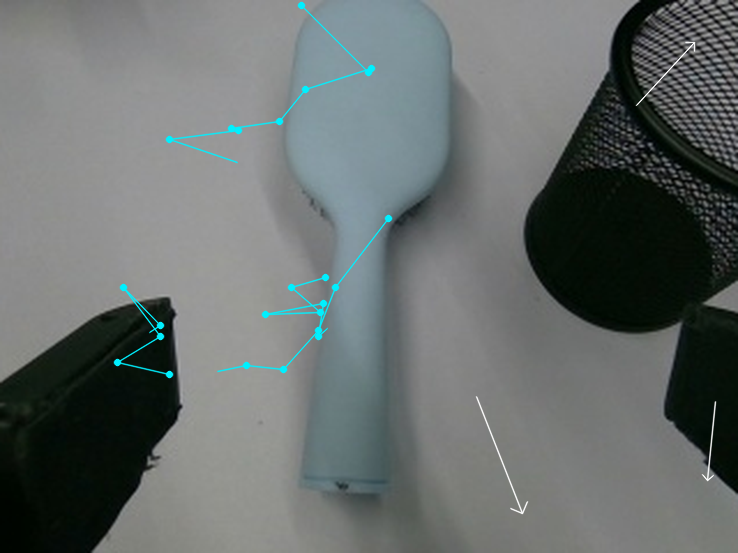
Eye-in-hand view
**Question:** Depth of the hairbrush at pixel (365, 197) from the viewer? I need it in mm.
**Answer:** 198

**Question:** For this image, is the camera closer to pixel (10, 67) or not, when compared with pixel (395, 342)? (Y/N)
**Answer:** N

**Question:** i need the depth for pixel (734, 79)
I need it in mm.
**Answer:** 179

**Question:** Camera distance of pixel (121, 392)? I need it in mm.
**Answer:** 72

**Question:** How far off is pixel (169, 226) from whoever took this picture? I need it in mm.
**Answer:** 229

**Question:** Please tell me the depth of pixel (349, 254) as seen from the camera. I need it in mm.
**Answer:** 191

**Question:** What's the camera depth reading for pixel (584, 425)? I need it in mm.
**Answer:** 194

